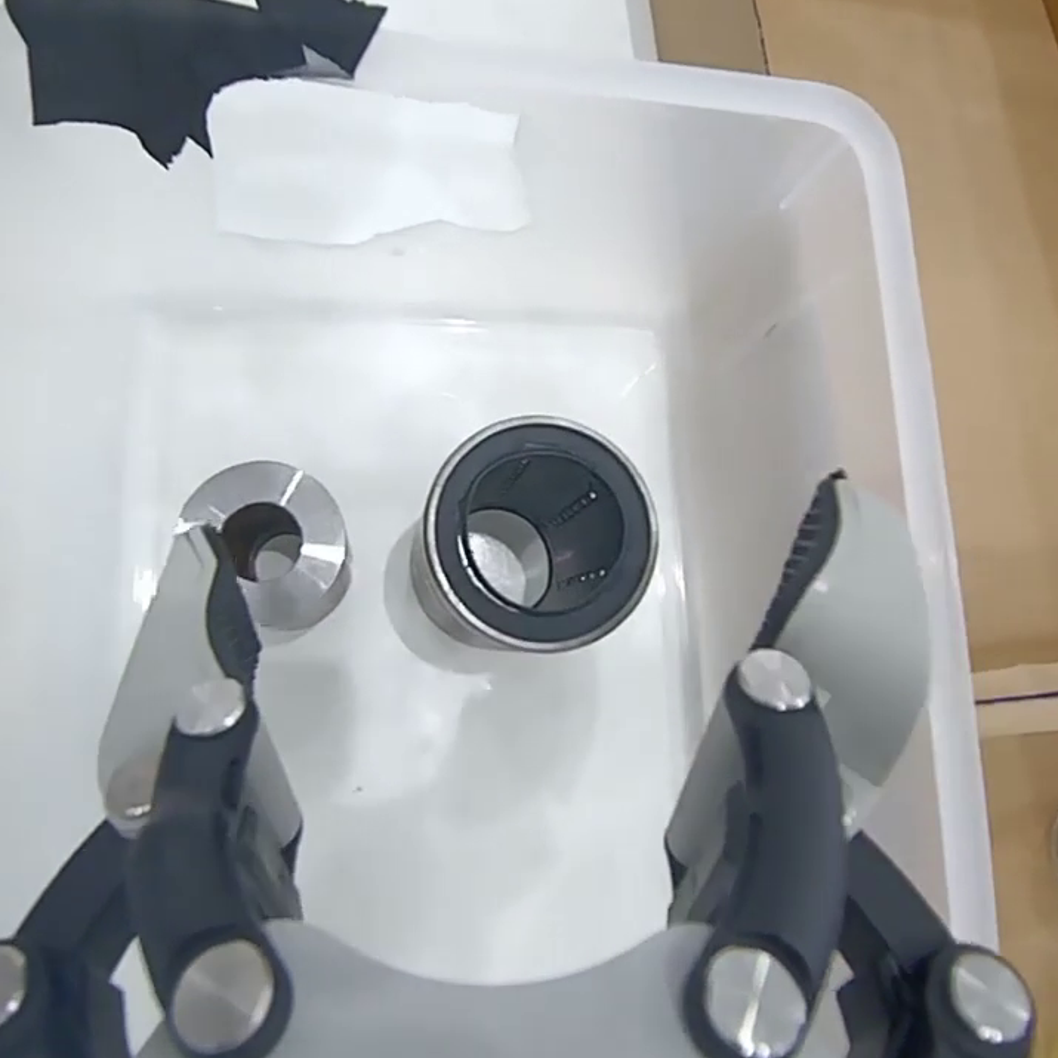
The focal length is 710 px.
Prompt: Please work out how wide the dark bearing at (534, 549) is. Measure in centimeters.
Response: It measures about 5.1 cm.

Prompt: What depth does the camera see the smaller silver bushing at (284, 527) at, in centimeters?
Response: It's 16.5 cm away.

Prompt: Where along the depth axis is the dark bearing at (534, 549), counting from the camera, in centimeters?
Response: That's 20.3 cm.

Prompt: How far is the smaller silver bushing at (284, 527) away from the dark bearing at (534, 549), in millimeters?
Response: Roughly 71 mm in a straight line.

